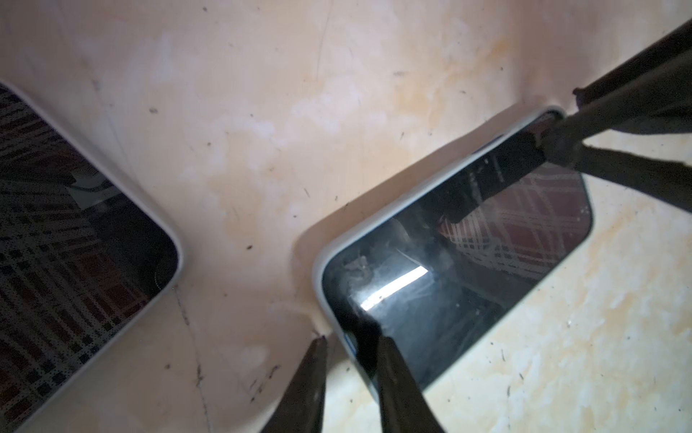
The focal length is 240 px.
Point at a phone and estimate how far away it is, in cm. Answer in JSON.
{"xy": [421, 277], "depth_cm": 10.1}
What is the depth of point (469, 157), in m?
0.111
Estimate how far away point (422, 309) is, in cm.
10.2
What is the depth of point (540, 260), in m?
0.123
